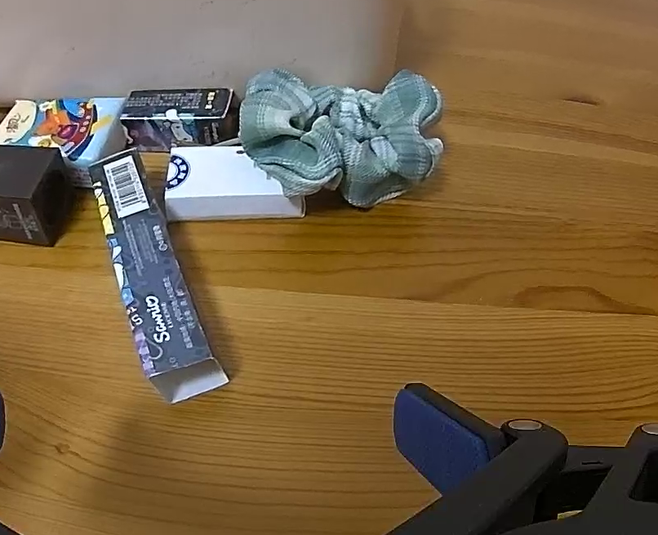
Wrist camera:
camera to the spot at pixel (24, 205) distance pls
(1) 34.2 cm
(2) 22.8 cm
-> 2
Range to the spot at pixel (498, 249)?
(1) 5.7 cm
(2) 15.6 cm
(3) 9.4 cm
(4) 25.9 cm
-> 4
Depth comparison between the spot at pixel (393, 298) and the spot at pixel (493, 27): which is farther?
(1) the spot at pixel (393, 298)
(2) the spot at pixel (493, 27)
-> 2
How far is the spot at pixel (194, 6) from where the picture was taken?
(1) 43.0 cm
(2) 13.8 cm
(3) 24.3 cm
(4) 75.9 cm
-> 3
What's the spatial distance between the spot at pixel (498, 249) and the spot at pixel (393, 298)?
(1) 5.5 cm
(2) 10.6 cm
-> 1
